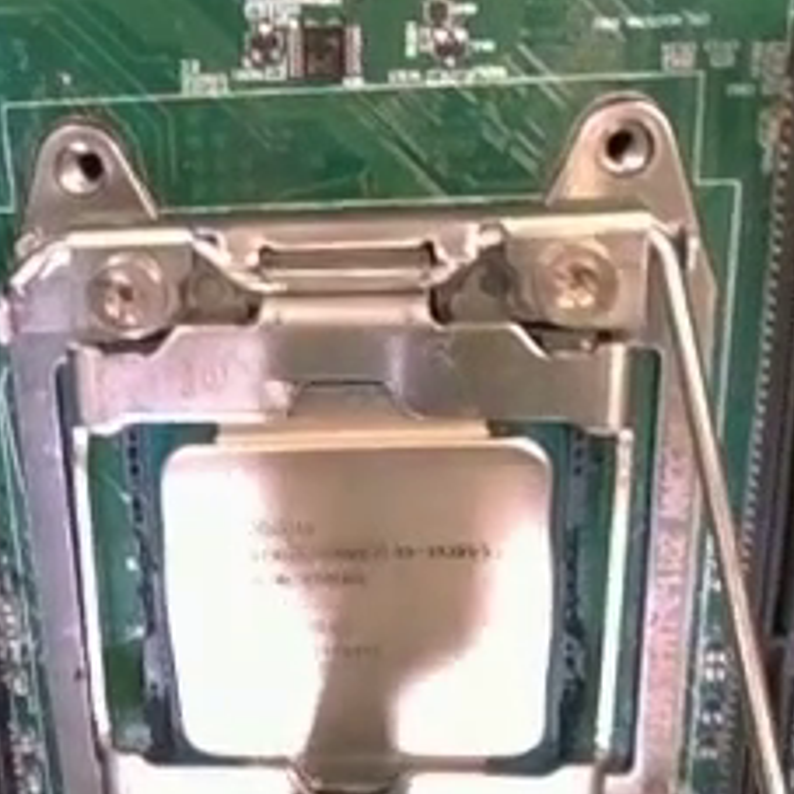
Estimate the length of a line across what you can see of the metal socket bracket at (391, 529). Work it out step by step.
True size ≈ 7.7 cm
Endpoints: (29, 546), (696, 516)
Size in the image = √((696 - 29)² + (546 - 516)²) = 668 px
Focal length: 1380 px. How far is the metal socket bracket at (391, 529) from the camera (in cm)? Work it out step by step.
Depth = focal length · true size / size in the image = 1380 · 7.7 / 668 = 15.9 cm
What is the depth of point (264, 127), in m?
0.144
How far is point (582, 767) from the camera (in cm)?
16.2
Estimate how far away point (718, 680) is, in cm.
16.1
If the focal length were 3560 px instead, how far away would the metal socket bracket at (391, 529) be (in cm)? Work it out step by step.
Depth = focal length · true size / size in the image = 3560 · 7.7 / 668 = 41.0 cm
